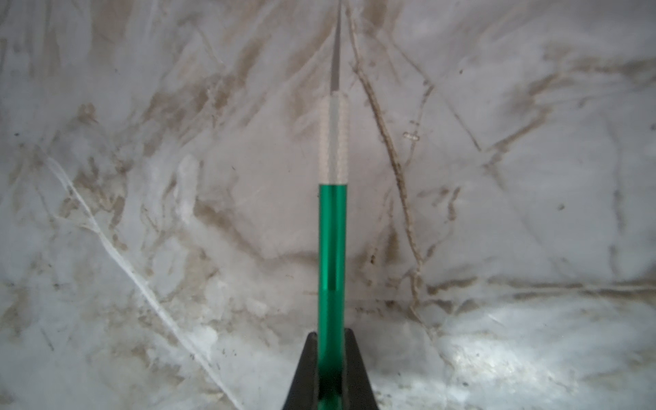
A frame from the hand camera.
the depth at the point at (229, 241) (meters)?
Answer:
0.107
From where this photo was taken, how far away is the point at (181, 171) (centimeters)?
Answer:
10.9
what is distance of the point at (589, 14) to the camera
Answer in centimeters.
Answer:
6.6
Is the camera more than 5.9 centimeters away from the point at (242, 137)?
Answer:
Yep
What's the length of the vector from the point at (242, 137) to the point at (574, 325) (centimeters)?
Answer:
13.6
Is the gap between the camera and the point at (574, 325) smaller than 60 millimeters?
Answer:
Nope
